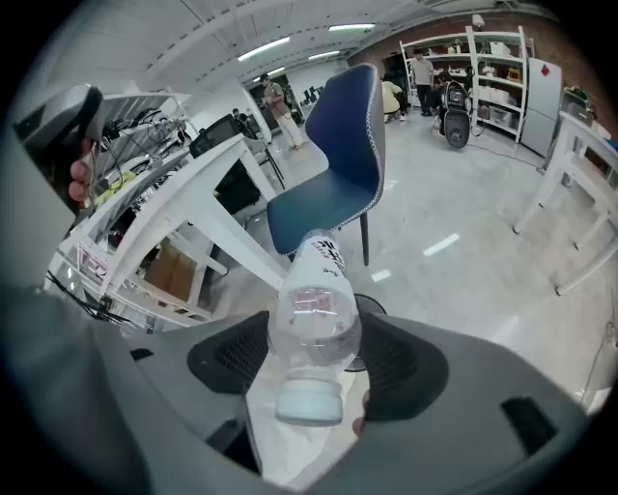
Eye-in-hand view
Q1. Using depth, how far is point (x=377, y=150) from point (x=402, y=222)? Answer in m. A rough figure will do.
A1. 0.71

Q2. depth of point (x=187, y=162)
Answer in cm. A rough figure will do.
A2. 165

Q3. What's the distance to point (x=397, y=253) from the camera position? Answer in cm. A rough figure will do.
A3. 75

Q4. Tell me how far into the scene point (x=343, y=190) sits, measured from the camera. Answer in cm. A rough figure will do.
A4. 53

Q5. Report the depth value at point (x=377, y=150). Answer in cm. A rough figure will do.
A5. 29

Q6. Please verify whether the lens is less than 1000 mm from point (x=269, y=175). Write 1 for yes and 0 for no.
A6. 0

